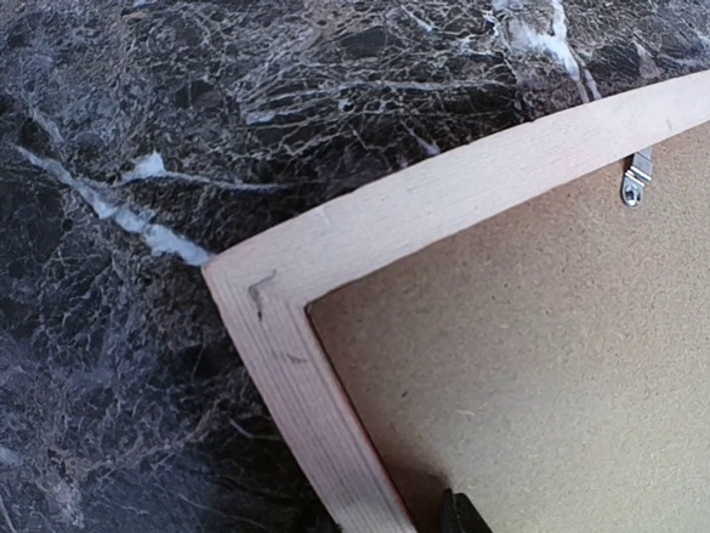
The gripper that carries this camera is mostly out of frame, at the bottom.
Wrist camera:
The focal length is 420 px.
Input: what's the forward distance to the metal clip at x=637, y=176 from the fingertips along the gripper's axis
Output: 4.5 cm
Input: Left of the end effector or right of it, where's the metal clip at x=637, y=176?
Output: right
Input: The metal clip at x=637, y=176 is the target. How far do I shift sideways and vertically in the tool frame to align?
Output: right 7.3 cm / up 7.7 cm
